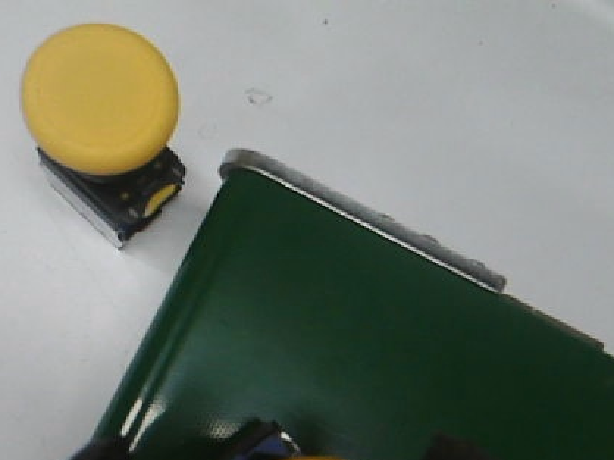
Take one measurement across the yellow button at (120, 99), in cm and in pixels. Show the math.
True size ~ 3.7 cm
Opposite edges: (22, 99), (178, 99)
Apparent size = 178 - 22 = 156 px
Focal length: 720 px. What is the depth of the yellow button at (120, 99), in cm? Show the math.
Distance from the camera = focal length * true size / apparent size = 720 * 3.7 / 156 = 17.1 cm
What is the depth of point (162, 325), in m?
0.182
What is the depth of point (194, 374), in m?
0.178
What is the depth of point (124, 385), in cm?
17.9
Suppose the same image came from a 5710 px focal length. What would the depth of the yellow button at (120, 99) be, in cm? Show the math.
Distance from the camera = focal length * true size / apparent size = 5710 * 3.7 / 156 = 135.4 cm
